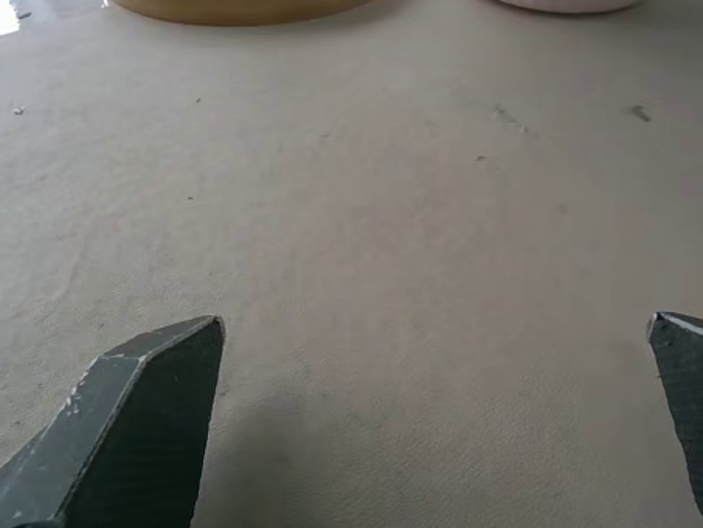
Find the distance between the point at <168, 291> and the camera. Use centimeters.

About 12.7 centimeters.

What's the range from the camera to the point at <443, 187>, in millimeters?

About 152 millimeters.

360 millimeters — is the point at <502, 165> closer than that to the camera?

Yes.

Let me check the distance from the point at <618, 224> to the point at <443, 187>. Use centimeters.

About 4.2 centimeters.

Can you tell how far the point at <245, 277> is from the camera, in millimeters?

About 130 millimeters.

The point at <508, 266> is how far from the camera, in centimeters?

About 12.9 centimeters.

